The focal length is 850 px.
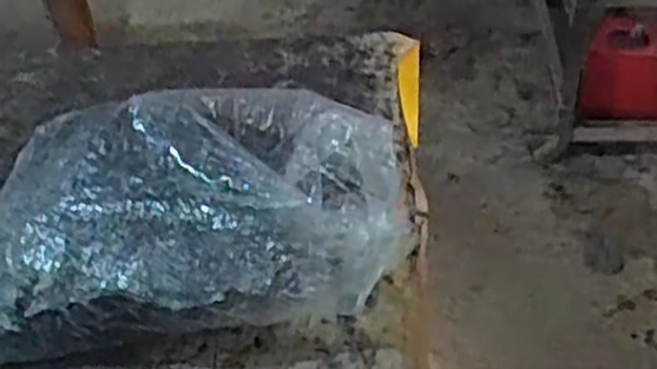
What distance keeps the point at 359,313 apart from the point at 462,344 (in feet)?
3.286

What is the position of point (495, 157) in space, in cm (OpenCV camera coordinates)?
(37.3, -6.0, 191.3)

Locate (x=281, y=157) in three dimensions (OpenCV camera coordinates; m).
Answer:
(-0.034, -0.019, 0.606)

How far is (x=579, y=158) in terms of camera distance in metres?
1.857

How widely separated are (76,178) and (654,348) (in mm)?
1261

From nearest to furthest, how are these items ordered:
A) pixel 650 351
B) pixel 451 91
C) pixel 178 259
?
pixel 178 259
pixel 650 351
pixel 451 91

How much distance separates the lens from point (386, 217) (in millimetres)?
560

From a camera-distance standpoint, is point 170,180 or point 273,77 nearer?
point 170,180

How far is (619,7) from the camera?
171.7cm

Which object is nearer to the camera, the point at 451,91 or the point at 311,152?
the point at 311,152

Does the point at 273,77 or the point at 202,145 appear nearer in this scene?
the point at 202,145

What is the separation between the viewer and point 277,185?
518 mm

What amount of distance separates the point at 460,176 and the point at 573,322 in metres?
0.430

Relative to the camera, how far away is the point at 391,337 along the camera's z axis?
54.0 centimetres

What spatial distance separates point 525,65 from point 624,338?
0.731 metres

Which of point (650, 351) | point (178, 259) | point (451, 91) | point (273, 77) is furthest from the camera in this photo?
point (451, 91)

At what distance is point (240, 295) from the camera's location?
0.501 m

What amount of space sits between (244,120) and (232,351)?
0.495 feet

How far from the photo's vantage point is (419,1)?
2227mm

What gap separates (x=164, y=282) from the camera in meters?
0.503

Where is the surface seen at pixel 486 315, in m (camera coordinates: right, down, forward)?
(0.285, 0.237, 1.545)

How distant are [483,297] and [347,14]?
3.356 feet

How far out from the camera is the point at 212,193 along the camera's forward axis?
1.687 ft
